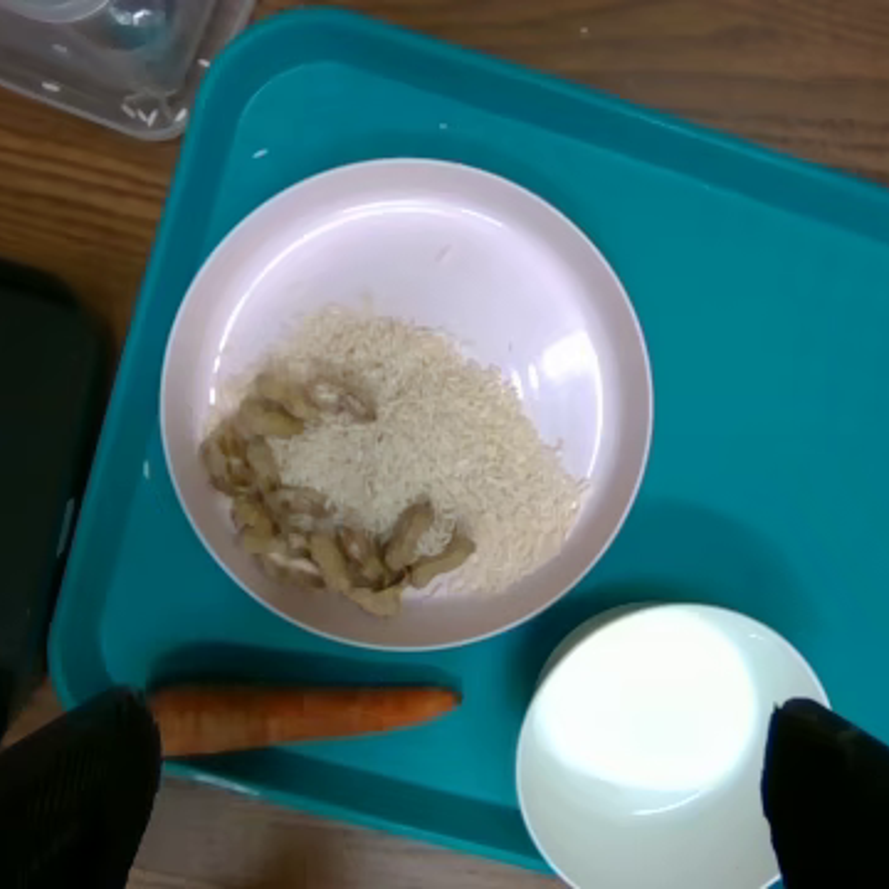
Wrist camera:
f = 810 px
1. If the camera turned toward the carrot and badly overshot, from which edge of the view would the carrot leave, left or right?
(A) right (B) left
(A)
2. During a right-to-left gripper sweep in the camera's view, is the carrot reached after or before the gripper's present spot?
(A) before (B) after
(B)
